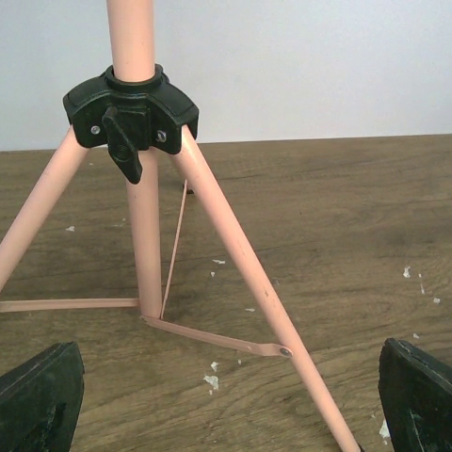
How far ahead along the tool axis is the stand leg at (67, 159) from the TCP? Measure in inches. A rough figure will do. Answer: about 4 in
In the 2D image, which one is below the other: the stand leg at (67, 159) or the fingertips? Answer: the fingertips
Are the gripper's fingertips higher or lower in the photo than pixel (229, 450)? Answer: higher
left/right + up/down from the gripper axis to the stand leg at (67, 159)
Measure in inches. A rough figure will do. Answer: left 3 in, up 1 in
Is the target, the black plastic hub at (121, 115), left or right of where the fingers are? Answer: left
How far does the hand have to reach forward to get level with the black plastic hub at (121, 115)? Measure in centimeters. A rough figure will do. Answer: about 10 cm
